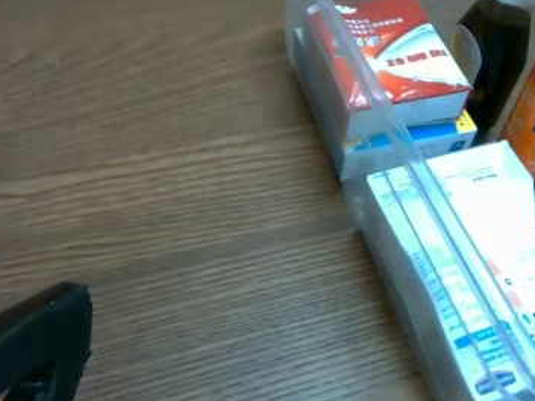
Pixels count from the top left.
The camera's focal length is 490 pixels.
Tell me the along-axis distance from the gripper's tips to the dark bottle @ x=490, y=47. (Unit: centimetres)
Approximately 19.5 centimetres
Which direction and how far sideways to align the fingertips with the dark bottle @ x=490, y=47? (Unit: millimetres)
Right: 91 millimetres
